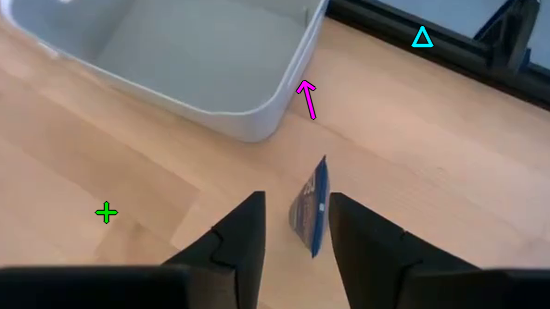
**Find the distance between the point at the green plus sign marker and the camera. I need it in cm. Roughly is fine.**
approx. 24cm

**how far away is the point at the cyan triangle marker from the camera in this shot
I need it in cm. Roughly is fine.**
approx. 25cm

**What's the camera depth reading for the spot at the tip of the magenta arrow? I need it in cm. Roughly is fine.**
approx. 26cm

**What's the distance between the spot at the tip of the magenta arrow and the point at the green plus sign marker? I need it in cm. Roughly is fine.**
approx. 20cm

